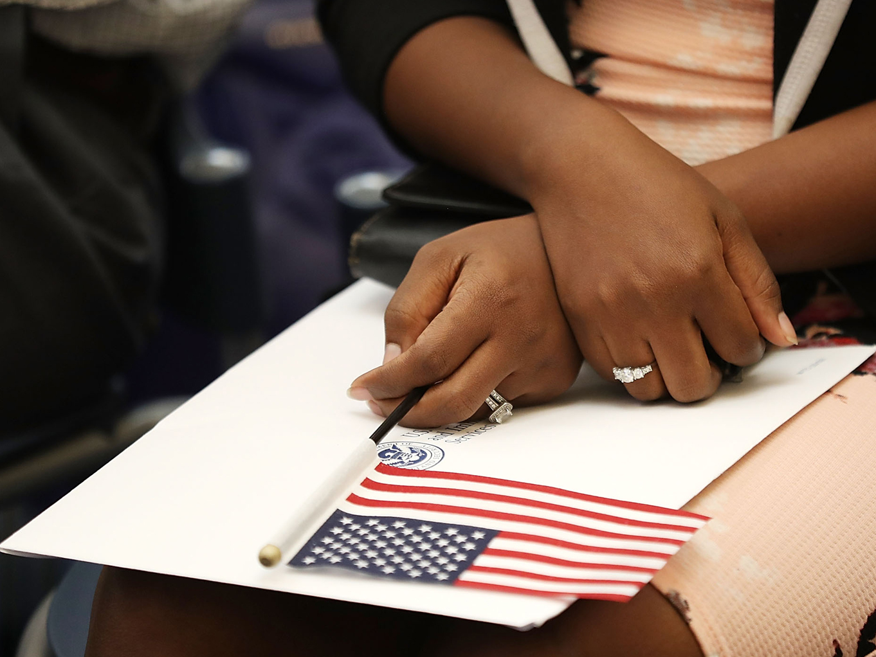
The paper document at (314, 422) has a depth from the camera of 60.4 cm.
